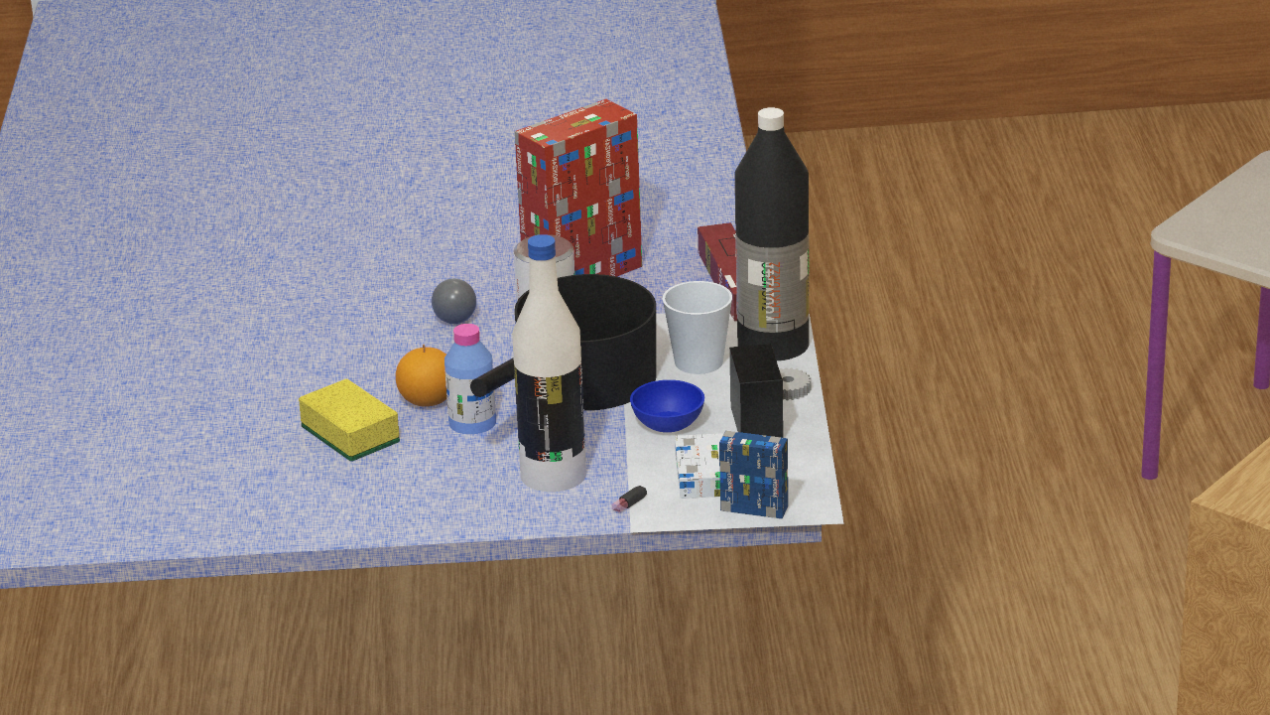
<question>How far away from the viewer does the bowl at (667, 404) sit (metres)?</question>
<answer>3.64</answer>
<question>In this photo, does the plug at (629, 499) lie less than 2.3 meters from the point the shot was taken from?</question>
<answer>no</answer>
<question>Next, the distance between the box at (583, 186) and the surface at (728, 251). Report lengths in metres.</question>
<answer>0.21</answer>
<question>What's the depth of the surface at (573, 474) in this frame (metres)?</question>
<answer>3.50</answer>
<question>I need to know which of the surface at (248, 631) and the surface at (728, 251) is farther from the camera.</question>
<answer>surface at (248, 631)</answer>
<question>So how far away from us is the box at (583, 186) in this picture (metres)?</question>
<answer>3.85</answer>
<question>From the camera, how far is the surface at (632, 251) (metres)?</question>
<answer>3.95</answer>
